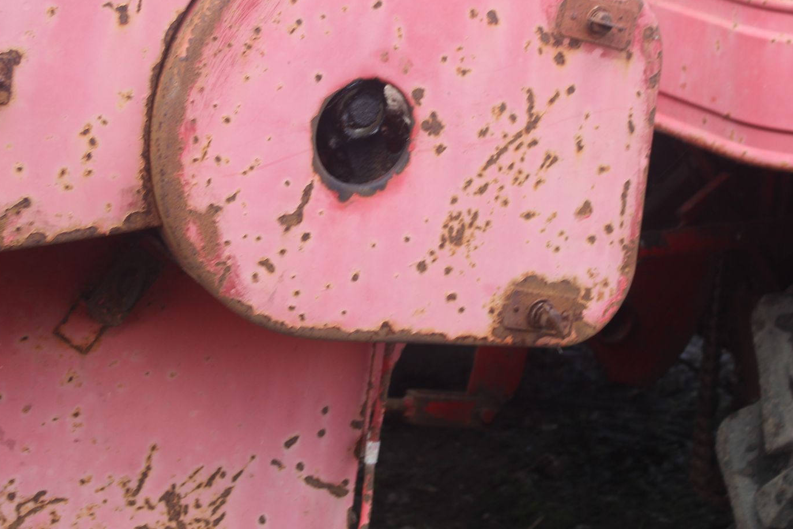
Prompt: What distance separates the circular access hole located at [362, 135] from the spot at [19, 346]?
A: 0.4 metres
B: 0.9 metres
Response: A

Prompt: What distance separates the spot at [71, 408] from the spot at [691, 10]?
A: 1.4 metres
B: 0.6 metres
C: 2.2 metres
D: 0.9 metres
Response: D

Prompt: At what distance from the camera does the circular access hole located at [362, 135] appear?
A: 1.2 metres
B: 0.9 metres
C: 1.8 metres
Response: C

Prompt: Please report the distance between the lens and the spot at [71, 408].
A: 2.7 metres
B: 1.9 metres
Response: B

